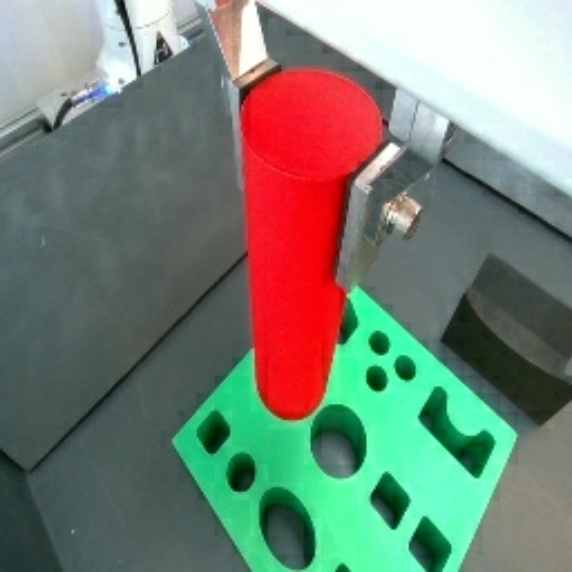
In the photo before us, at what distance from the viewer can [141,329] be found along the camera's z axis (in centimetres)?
40.9

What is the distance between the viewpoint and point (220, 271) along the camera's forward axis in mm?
468

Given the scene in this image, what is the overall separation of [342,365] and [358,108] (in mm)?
248

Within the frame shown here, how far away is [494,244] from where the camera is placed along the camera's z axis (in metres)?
0.483

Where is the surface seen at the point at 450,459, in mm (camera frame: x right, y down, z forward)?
(151, 113, 307)

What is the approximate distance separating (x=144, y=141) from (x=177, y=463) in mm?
263

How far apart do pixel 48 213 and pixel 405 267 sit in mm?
417

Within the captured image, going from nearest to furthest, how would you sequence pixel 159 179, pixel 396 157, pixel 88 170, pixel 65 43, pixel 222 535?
pixel 396 157
pixel 222 535
pixel 88 170
pixel 159 179
pixel 65 43

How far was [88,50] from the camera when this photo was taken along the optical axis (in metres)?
0.667

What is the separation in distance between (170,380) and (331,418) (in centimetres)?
18.6

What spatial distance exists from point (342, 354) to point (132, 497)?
0.237 meters

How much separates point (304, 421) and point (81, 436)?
246 millimetres

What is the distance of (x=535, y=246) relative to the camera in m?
0.480

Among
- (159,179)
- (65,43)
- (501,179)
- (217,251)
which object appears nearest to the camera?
(159,179)

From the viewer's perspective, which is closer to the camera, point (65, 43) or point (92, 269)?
point (92, 269)

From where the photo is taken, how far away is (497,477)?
0.983 ft

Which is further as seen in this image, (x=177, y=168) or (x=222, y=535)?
(x=177, y=168)

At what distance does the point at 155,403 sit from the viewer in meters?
0.392

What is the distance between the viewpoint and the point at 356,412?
32.9cm

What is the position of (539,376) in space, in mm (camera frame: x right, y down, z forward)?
(254, 64, 338)

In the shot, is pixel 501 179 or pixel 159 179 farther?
pixel 501 179

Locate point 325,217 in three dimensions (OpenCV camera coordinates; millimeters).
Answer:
(16, -19, 123)

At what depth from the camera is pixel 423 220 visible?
51.0 centimetres
